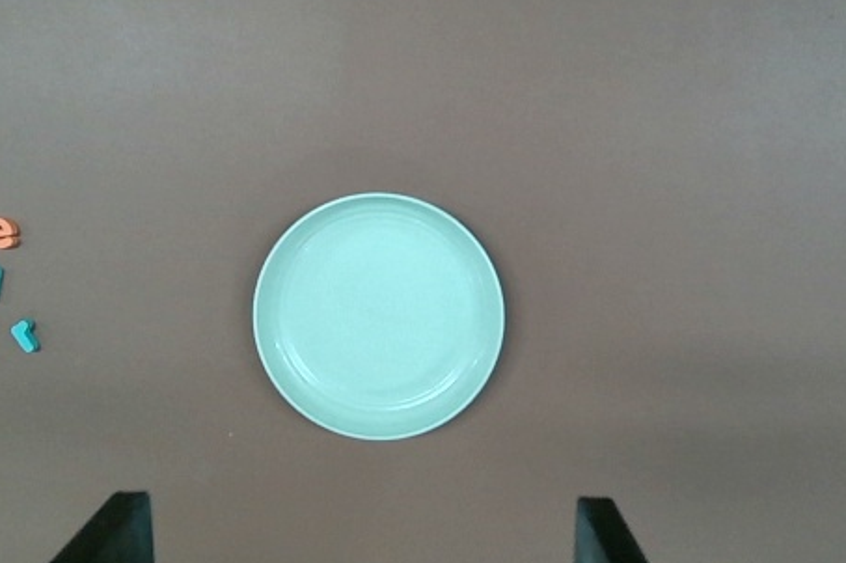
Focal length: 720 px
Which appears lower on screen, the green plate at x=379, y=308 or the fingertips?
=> The fingertips.
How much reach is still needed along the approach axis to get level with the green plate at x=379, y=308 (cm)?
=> About 42.5 cm.
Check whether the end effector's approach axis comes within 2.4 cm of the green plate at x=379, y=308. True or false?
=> False
